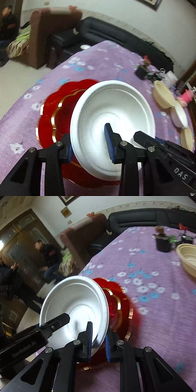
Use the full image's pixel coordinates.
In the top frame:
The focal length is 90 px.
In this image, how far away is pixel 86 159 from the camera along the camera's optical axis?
7.4 cm

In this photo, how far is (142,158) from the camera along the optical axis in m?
0.064

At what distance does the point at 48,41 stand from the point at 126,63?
1093 millimetres

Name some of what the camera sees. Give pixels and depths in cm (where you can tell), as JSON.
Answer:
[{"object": "white plate", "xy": [112, 120], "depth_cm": 14.3}, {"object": "pink container", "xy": [188, 96]}, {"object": "white bowl", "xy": [180, 114]}, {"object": "purple flowered tablecloth", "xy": [100, 63], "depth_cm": 32.7}]

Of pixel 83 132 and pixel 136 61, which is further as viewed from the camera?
pixel 136 61

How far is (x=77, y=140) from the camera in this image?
76 millimetres

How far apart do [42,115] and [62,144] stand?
0.066 m

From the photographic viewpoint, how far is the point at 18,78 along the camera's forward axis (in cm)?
92.7

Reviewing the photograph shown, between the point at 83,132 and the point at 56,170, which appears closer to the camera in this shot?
the point at 56,170

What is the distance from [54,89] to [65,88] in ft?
0.160

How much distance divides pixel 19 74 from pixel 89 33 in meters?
1.233

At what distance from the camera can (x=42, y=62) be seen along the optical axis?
114.0cm

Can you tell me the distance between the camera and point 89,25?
113.4cm

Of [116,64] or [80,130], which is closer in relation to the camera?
[80,130]

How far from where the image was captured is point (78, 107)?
0.090m

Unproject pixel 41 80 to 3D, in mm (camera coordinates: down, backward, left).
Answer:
(-45, -197, 139)

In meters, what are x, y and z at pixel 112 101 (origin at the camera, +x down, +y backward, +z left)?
(0.005, -0.139, -0.021)

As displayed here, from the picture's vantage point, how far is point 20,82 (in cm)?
91.5
